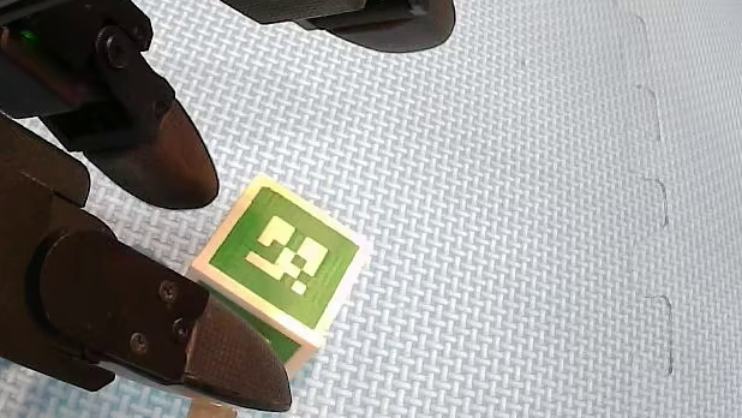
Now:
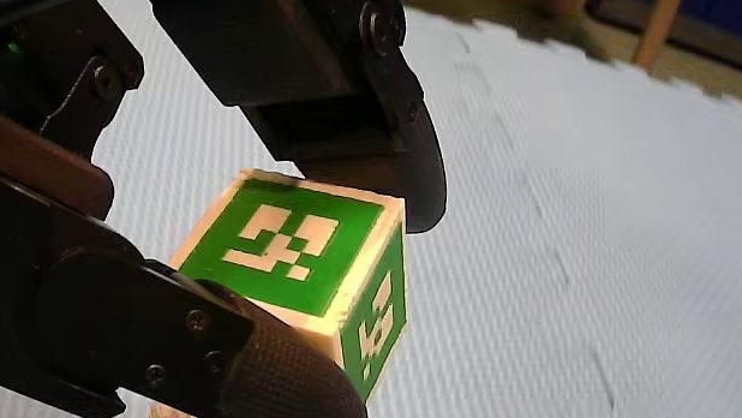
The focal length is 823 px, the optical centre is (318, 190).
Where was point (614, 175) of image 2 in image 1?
[732, 118]
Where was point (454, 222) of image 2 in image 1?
[579, 119]
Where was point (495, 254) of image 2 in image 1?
[609, 165]
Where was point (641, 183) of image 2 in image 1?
out of view
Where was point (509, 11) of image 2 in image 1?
out of view
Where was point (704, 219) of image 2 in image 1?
out of view
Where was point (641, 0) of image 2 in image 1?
out of view
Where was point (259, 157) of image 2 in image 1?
hidden
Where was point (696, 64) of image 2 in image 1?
out of view
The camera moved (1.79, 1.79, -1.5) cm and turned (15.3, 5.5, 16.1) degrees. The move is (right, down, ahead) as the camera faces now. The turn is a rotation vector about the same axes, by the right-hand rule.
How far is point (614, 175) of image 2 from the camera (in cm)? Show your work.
In image 1: (732, 118)
Lens distortion: too large to triangulate
Depth by eye ≈ 40.1 cm
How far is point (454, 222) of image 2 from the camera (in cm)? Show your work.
In image 1: (579, 119)
Lens distortion: too large to triangulate
Depth by eye ≈ 32.9 cm
